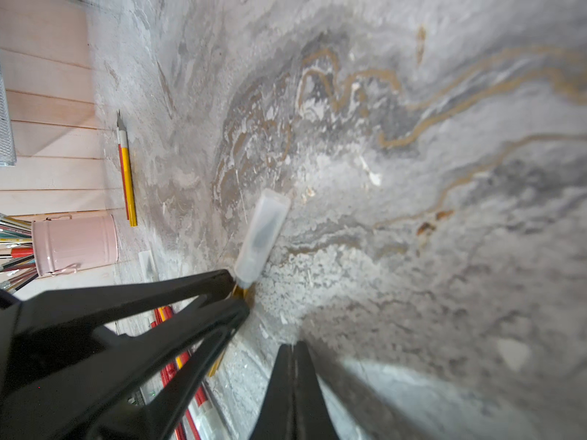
Give me the range from the camera to the point at (94,73). In cm, please.
46.6 cm

Q: distance between the point at (371,156) and the point at (152,39)? In cm, please.
23.0 cm

In the actual world, the point at (94,73) is how far from the point at (31,230)? In cm, please.
29.1 cm

